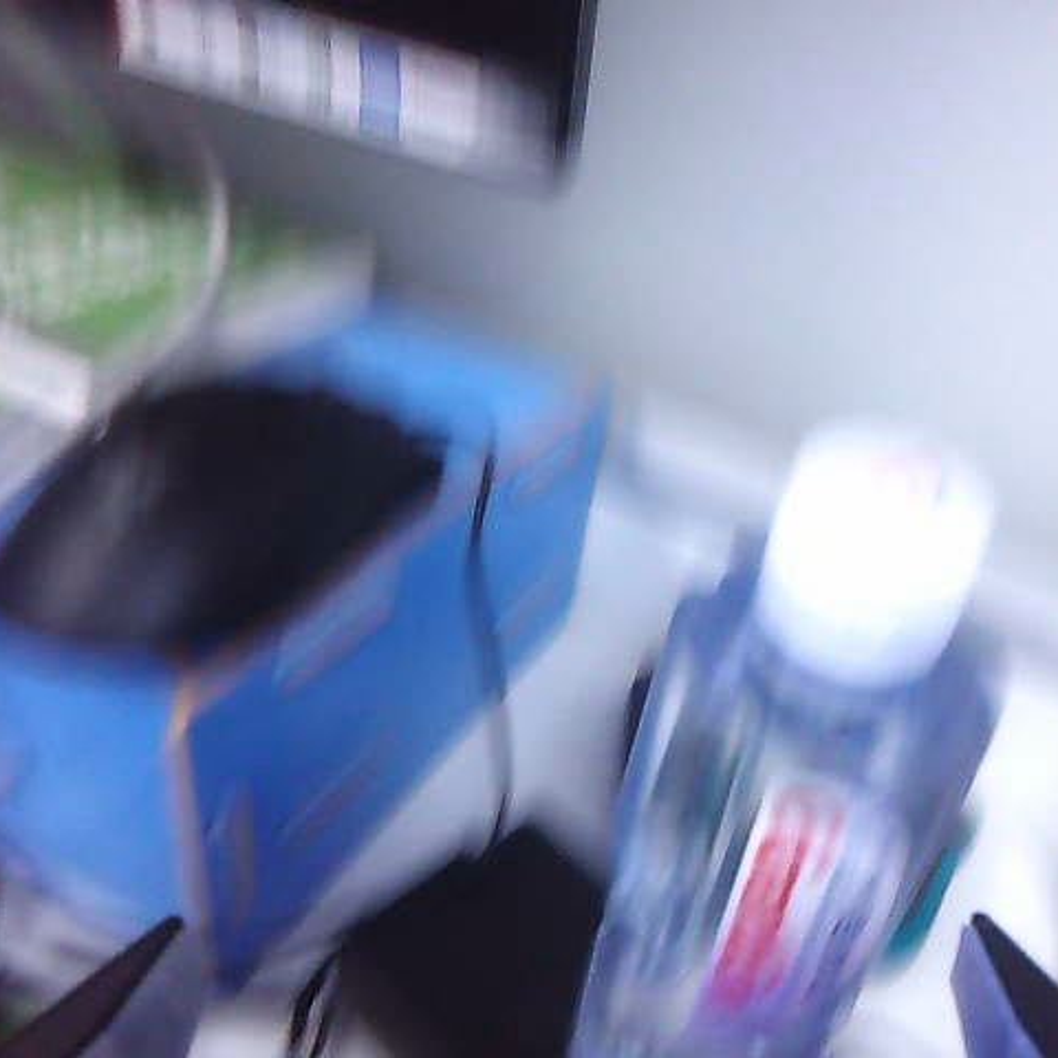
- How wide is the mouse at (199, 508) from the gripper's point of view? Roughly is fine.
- 3 inches
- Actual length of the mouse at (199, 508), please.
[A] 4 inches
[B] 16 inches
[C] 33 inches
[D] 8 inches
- A
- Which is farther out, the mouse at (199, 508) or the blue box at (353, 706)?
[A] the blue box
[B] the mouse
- A
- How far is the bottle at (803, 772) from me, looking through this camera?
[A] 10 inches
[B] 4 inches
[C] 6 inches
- C
